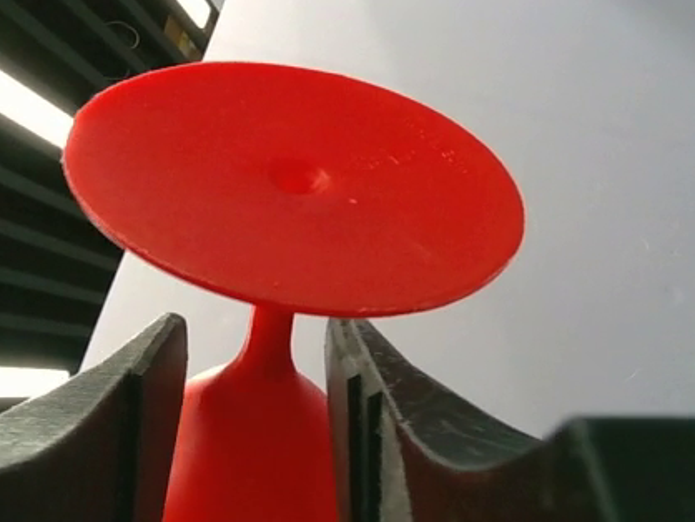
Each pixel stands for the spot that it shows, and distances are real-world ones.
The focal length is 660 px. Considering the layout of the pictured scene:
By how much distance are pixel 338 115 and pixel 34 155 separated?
7.099 feet

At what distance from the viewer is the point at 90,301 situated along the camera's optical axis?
253.9 cm

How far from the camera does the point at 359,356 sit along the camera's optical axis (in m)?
0.11

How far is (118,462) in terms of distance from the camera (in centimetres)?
8.8

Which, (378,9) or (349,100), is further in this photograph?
(378,9)

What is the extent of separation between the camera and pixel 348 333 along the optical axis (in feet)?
0.42

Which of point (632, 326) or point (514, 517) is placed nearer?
point (514, 517)

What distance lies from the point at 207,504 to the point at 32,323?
2318 millimetres

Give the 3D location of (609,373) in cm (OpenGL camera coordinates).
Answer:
(22.6, -9.7, -58.8)

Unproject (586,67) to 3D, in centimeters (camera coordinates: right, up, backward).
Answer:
(22.4, 18.3, -63.3)

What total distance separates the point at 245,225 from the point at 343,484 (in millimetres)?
53

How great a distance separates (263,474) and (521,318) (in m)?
0.50

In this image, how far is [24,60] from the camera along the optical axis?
195.3 cm

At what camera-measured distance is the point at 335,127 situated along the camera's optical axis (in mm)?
151

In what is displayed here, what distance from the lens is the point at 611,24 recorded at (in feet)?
2.08

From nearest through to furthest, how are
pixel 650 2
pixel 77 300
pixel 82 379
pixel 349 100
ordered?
pixel 82 379
pixel 349 100
pixel 650 2
pixel 77 300

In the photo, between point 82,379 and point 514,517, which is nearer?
point 514,517

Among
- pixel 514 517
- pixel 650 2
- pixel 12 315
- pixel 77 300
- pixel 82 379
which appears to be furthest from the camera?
pixel 77 300

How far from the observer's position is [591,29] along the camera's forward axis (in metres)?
0.64

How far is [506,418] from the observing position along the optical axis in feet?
1.97

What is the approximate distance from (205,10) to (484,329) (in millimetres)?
2466

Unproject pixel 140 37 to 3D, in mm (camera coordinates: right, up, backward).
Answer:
(-783, 846, -2399)
